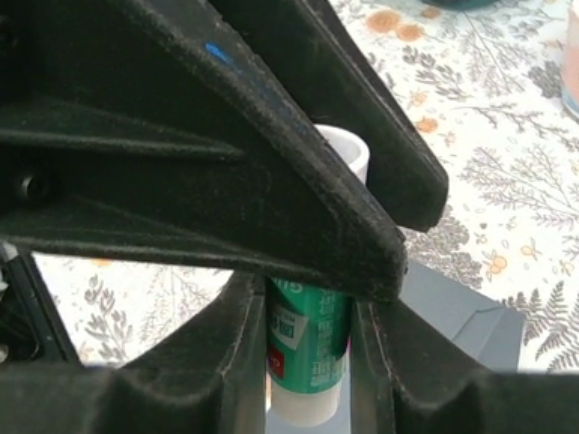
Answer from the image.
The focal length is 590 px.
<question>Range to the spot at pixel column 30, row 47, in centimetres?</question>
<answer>10.4 centimetres.</answer>
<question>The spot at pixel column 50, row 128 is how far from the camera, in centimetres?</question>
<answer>10.3 centimetres.</answer>
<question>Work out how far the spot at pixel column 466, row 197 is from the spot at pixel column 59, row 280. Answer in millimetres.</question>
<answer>392 millimetres.</answer>
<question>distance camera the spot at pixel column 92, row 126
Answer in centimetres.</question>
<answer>10.3 centimetres.</answer>
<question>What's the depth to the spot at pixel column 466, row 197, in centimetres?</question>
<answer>51.5 centimetres.</answer>
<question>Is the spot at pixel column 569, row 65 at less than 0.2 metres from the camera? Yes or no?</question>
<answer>No.</answer>
